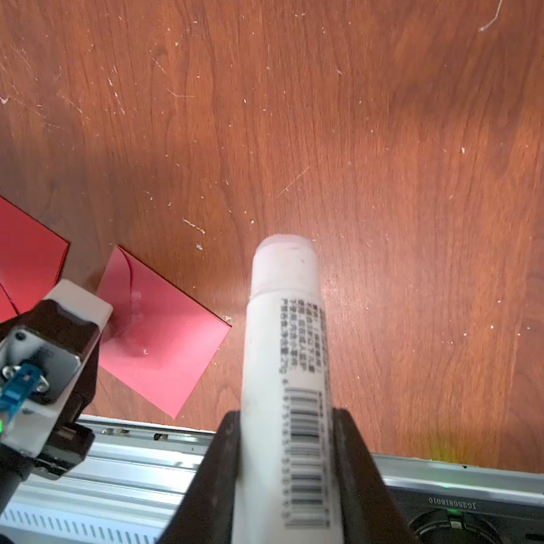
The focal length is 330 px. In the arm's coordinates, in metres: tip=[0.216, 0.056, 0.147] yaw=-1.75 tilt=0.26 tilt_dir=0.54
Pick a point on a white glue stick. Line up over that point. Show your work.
White glue stick: pixel (285, 487)
Spot straight below the gripper: (293, 431)
Error right in the picture ≈ 0.003 m
Error up in the picture ≈ 0.008 m (measured in the arm's xy plane; from this camera angle, the point appears below the landing spot)
Picture right, in the arm's axes = (cos(yaw), sin(yaw)) = (cos(-1.75), sin(-1.75)) = (-0.178, -0.984)
Picture up, in the arm's axes = (-sin(yaw), cos(yaw)) = (0.984, -0.178)
Move = error right * picture right + error up * picture up = 0.003 * (-0.178, -0.984) + 0.008 * (0.984, -0.178) = (0.007, -0.004) m
Goal = tip + move = (0.216, 0.056) + (0.007, -0.004) = (0.223, 0.052) m
Length of the move = sqrt(0.007^2 + (-0.004)^2) = 0.008 m
Lined up to begin with (within 0.02 m)? 0.008 < 0.02, so yes
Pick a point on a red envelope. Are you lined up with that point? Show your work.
Red envelope: pixel (164, 337)
Spot straight below the gripper: (293, 431)
Error right in the picture ≈ -0.130 m
Error up in the picture ≈ -0.067 m (measured in the arm's xy plane; from this camera angle, the point appears above the landing spot)
Picture right, in the arm's axes = (cos(yaw), sin(yaw)) = (cos(-1.75), sin(-1.75)) = (-0.178, -0.984)
Picture up, in the arm's axes = (-sin(yaw), cos(yaw)) = (0.984, -0.178)
Move = error right * picture right + error up * picture up = -0.130 * (-0.178, -0.984) + (-0.067) * (0.984, -0.178) = (-0.043, 0.140) m
Goal = tip + move = (0.216, 0.056) + (-0.043, 0.140) = (0.173, 0.196) m
Length of the move = sqrt((-0.043)^2 + 0.140^2) = 0.146 m
Lined up (within 0.02 m)? 0.146 >= 0.02, so no
